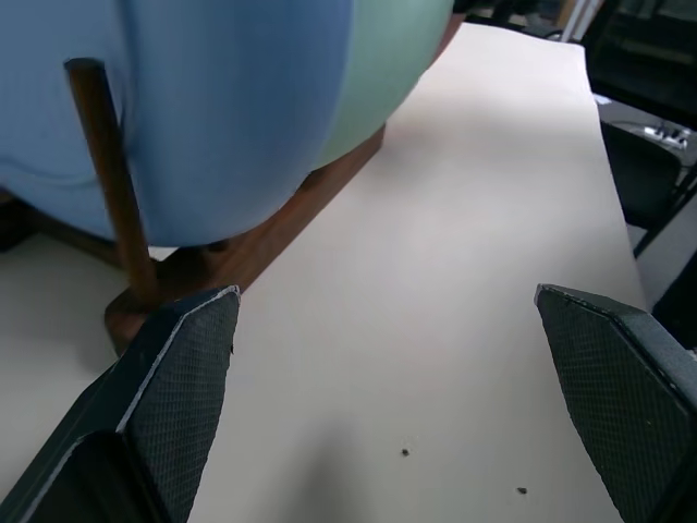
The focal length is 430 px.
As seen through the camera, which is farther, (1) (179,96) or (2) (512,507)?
(2) (512,507)

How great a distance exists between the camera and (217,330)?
8.8cm

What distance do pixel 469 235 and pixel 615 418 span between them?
16.5 cm

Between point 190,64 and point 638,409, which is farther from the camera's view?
point 190,64

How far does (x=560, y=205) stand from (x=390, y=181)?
4.28 inches

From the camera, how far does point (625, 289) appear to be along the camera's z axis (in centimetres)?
21.6

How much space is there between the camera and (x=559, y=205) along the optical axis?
26.8 centimetres

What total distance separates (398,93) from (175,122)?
0.097 meters

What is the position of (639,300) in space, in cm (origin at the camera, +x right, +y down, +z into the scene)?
(14.4, 1.8, 21.1)

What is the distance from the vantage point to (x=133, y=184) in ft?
0.372

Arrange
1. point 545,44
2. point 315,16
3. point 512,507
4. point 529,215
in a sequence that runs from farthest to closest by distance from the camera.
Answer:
point 545,44, point 529,215, point 512,507, point 315,16

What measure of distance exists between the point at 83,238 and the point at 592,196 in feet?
0.968

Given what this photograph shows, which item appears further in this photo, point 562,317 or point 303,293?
point 303,293

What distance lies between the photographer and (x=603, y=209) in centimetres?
27.3

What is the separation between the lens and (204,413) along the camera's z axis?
78mm

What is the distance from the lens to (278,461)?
0.130 metres

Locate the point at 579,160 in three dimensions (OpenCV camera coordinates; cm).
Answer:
(17.4, -7.7, 32.0)

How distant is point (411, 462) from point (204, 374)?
0.085 m

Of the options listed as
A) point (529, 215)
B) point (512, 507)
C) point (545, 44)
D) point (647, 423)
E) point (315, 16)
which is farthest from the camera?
point (545, 44)

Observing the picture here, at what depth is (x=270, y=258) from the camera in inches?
7.49

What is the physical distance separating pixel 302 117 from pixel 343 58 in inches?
0.64

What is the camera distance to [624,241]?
0.248 m

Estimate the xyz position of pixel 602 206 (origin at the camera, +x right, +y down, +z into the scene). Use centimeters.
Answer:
(16.4, -3.7, 27.5)
